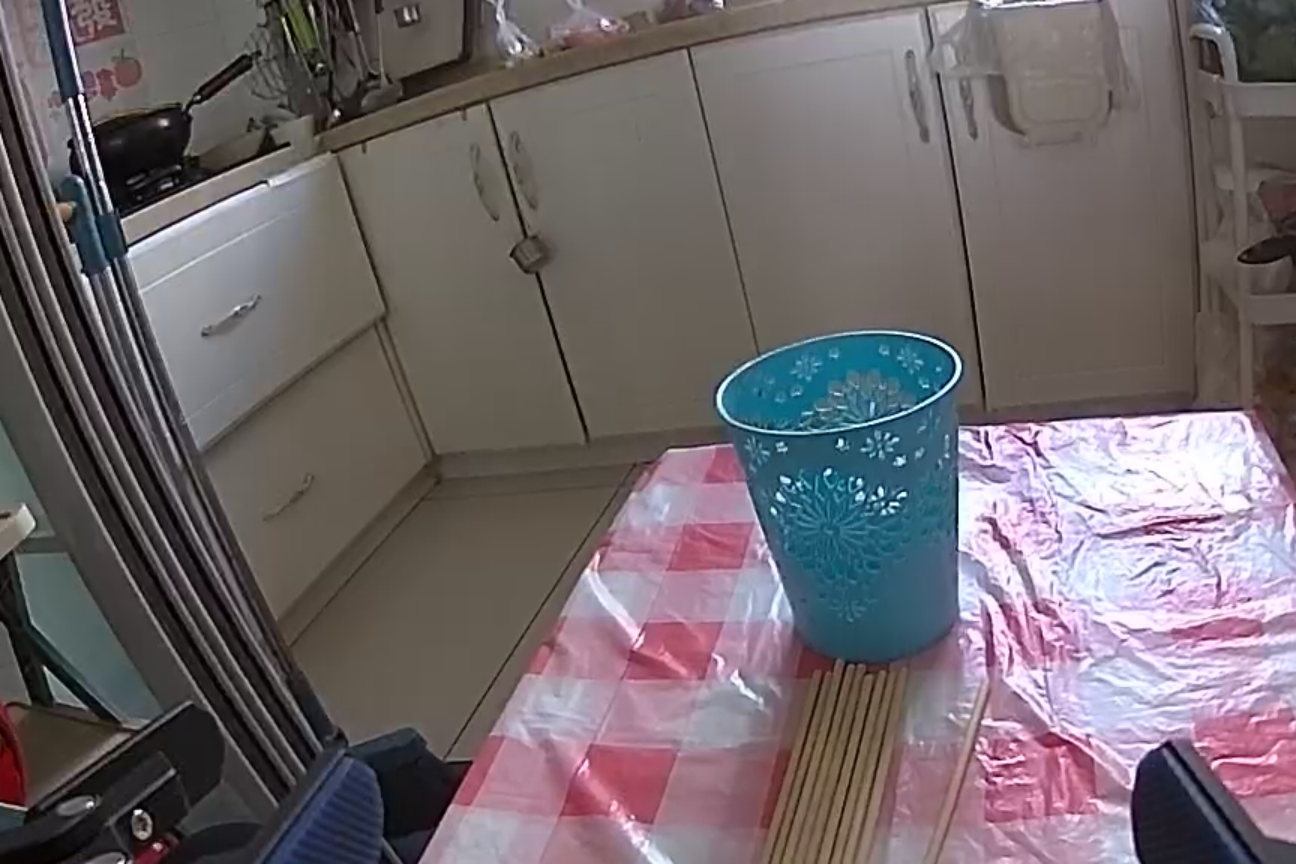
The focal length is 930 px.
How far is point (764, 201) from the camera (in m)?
1.41
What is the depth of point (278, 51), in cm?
178.0
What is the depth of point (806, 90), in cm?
130.0
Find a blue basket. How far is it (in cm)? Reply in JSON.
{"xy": [812, 453], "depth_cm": 45.0}
